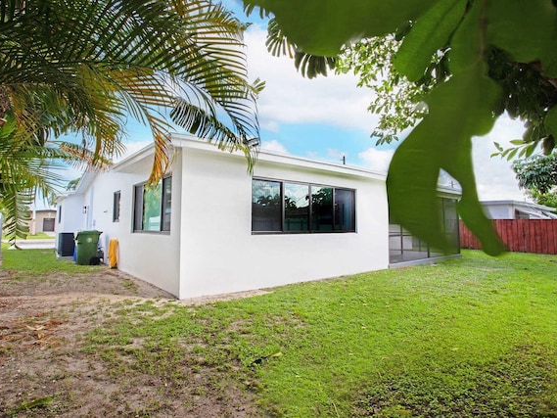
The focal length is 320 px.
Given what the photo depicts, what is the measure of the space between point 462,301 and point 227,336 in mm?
3770

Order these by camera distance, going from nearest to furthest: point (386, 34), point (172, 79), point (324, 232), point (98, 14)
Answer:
point (386, 34)
point (98, 14)
point (172, 79)
point (324, 232)

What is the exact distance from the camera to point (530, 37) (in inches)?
9.7

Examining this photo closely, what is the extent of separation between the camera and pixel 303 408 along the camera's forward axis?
2.31 metres

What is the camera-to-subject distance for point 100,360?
2989 mm

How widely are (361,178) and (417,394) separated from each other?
19.2 ft

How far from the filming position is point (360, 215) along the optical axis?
8.08 meters

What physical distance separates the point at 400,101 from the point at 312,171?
4802mm

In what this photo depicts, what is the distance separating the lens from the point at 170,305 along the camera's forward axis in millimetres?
4813

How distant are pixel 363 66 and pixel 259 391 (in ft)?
8.97

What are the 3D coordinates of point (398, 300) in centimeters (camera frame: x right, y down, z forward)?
(193, 146, 525)

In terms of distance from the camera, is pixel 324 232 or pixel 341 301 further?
pixel 324 232

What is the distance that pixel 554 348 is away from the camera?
3367mm

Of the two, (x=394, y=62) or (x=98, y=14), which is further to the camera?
(x=98, y=14)

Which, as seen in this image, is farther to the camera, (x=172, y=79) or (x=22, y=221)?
(x=22, y=221)

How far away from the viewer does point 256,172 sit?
620 centimetres

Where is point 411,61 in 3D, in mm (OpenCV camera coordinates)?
(131, -146, 322)

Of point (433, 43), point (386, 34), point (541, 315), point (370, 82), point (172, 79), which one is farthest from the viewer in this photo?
point (541, 315)

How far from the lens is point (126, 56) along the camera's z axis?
6.53 ft

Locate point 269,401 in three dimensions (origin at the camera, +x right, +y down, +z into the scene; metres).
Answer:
(-0.07, 1.43, 2.39)

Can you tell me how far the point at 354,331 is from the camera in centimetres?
383

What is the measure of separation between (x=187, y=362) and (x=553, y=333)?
13.3 feet

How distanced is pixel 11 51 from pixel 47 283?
19.8ft
